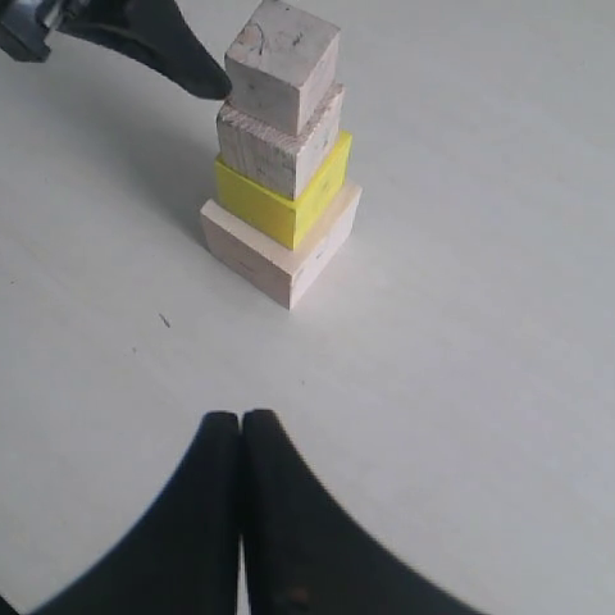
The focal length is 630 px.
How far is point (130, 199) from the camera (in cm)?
53.5
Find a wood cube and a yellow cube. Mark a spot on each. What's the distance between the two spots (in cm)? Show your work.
Wood cube: at (281, 58), depth ~ 28.9 cm
Yellow cube: at (283, 218), depth ~ 38.1 cm
Difference across the image ~ 6.4 cm
Depth difference = 38.1 - 28.9 = 9.2 cm
Total distance = sqrt(difference across the image**2 + depth difference**2) = sqrt(6.4**2 + 9.2**2) = 11.2 cm
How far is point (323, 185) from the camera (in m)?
0.39
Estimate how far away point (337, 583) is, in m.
0.07
